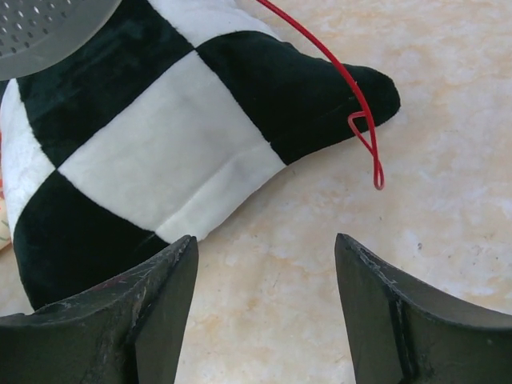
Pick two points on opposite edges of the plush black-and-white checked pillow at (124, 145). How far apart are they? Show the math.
Real size ≈ 30.1 cm
Opposite edges: (9, 224), (279, 39)
Size in the image = √((279 - 9)² + (224 - 39)²) = 327 px
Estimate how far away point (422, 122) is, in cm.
37.2
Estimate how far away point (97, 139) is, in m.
0.29
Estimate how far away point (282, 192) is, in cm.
39.4
